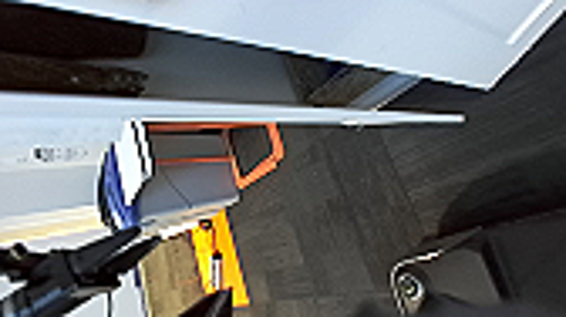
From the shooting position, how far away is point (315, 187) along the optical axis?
1.343 meters

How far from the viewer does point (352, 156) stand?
1.168 metres

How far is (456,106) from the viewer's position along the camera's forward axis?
853mm

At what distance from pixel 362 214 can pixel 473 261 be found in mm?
540

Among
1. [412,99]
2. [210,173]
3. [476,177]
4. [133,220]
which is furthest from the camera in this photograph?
[210,173]

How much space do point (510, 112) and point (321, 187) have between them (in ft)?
2.385

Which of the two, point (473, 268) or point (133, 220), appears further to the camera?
point (133, 220)

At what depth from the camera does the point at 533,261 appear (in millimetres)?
552

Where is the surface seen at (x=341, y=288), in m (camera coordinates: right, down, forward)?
(0.282, 0.535, 1.234)

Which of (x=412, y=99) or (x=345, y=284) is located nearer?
(x=412, y=99)

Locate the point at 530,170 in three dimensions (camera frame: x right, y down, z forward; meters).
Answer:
(0.634, 0.023, 0.724)

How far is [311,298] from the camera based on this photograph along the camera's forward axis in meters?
1.388

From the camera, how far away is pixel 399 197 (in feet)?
3.309

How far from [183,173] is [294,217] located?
2.141 ft

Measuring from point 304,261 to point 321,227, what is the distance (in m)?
0.221

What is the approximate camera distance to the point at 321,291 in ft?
4.381

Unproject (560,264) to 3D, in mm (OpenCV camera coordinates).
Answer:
(511, 185, 521)

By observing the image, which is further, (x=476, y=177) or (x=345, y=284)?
(x=345, y=284)

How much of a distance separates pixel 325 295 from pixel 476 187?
799mm

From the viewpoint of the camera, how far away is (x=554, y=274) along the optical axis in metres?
0.525

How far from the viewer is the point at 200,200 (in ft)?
5.300

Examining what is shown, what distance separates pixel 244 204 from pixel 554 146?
1.488m

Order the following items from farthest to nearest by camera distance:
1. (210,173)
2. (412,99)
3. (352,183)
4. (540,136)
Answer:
(210,173), (352,183), (412,99), (540,136)
